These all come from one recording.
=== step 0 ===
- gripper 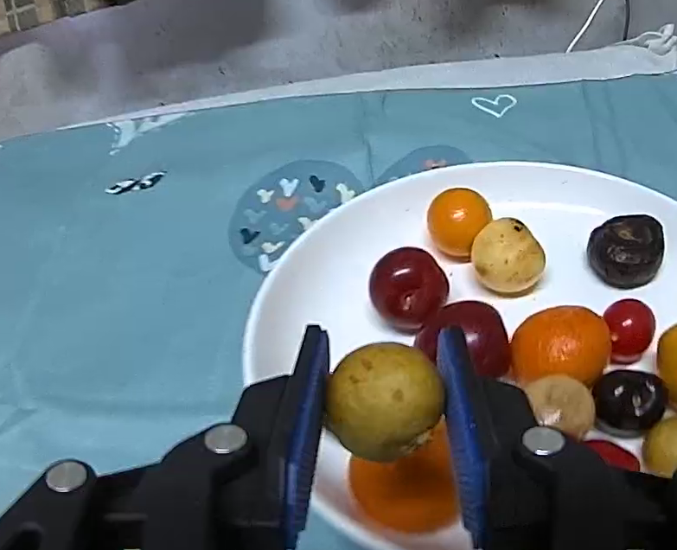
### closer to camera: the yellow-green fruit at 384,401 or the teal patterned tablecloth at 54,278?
The yellow-green fruit

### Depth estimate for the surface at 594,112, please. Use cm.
40.7 cm

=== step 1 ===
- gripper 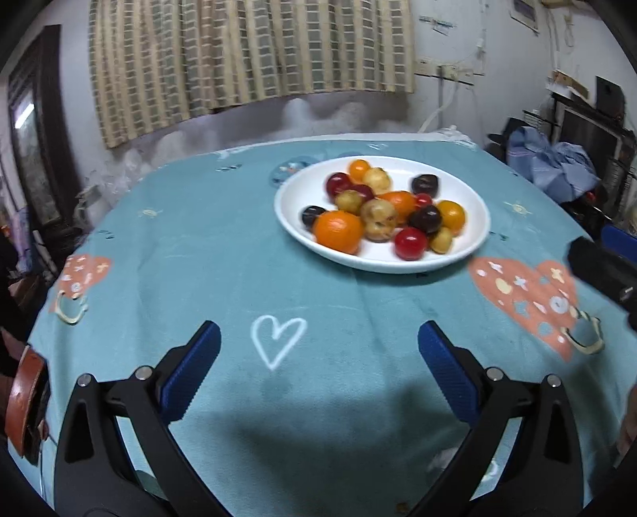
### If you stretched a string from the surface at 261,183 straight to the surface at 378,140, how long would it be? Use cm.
32.2 cm

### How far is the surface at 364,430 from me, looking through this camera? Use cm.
12.1 cm

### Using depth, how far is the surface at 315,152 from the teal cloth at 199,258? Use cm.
32.5 cm

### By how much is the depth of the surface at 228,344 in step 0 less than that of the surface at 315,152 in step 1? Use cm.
18.9 cm

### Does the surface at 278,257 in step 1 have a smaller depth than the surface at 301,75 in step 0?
Yes

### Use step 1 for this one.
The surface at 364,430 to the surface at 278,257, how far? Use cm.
18.1 cm

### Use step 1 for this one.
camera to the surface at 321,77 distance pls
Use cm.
76.5 cm

